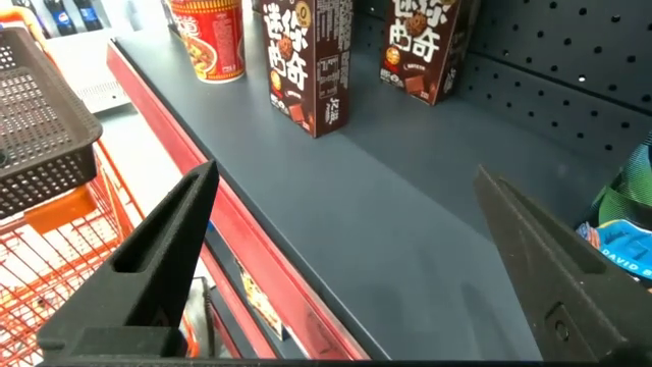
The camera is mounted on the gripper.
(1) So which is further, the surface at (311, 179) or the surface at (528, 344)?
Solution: surface at (311, 179)
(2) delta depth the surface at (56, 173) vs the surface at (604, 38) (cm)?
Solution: 13.6
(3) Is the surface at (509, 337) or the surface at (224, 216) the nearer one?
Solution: surface at (509, 337)
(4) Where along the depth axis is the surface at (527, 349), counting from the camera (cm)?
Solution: 18.9
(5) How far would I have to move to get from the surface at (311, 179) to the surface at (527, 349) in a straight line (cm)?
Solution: 18.4
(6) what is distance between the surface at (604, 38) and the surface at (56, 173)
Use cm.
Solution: 60.2
